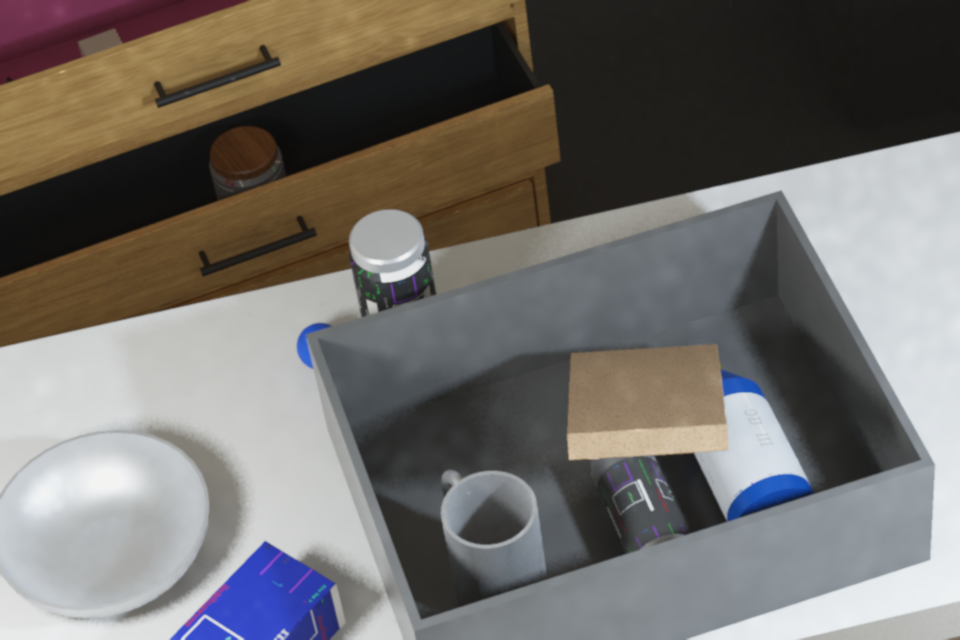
the box at pixel (646, 402) camera range = 2.0 meters
the mug at pixel (490, 522) camera range = 2.0 meters
the bowl at pixel (101, 523) camera range = 2.1 meters
the spot at (651, 464) camera range = 2.0 meters
the spot at (639, 480) camera range = 2.0 meters
the spot at (671, 310) camera range = 2.2 meters
the spot at (751, 508) vs the spot at (632, 190) farther = the spot at (632, 190)
the spot at (858, 34) distance from viewpoint = 3.5 meters
